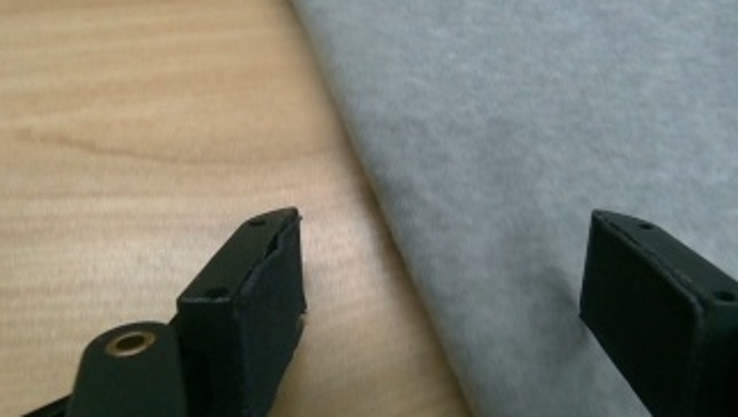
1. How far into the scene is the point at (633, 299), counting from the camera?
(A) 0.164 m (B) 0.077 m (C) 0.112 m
(B)
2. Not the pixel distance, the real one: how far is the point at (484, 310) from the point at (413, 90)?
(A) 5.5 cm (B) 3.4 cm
(A)
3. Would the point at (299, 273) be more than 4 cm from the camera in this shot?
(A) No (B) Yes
(B)
